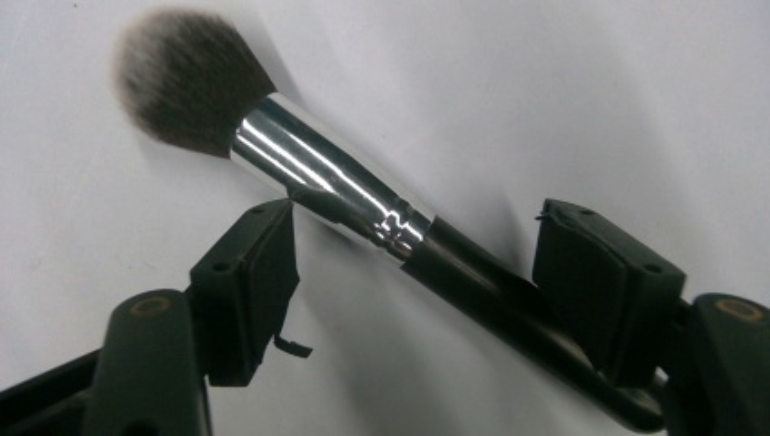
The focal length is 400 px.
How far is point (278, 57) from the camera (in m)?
0.111
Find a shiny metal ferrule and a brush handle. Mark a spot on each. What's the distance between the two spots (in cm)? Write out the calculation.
Shiny metal ferrule: pixel (284, 149), depth ≈ 10.0 cm
Brush handle: pixel (451, 264), depth ≈ 9.8 cm
Offset in the image plane ≈ 5.1 cm
Depth offset = 10.0 - 9.8 = 0.2 cm
Straight-line distance = √(offset in the image plane² + depth offset²) = √(5.1² + 0.2²) = 5.1 cm
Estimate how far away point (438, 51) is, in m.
0.111
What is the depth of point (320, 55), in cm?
11.1
